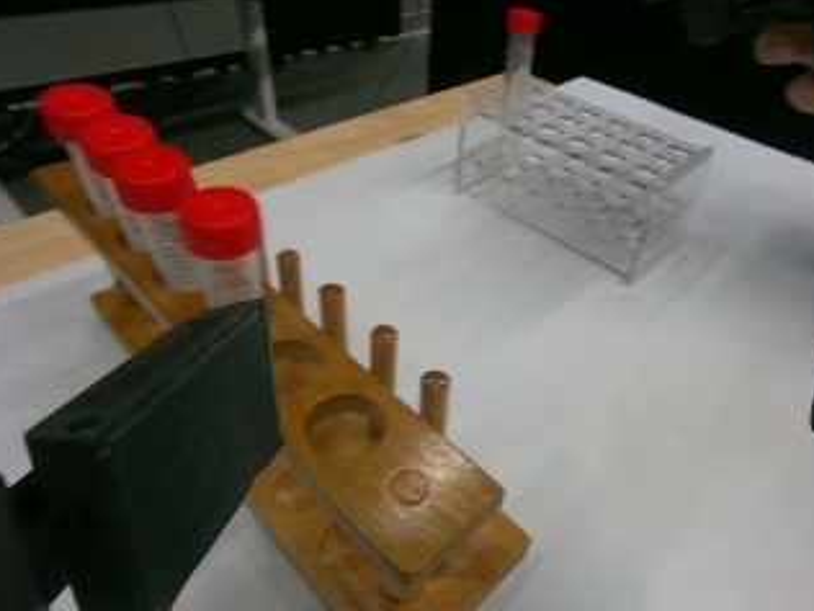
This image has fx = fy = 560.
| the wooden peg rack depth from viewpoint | 14.1 centimeters. |
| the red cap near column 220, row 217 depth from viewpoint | 15.1 centimeters. |
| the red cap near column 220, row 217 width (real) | 2.1 centimeters. |
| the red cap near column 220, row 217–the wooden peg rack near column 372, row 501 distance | 8.5 centimeters. |
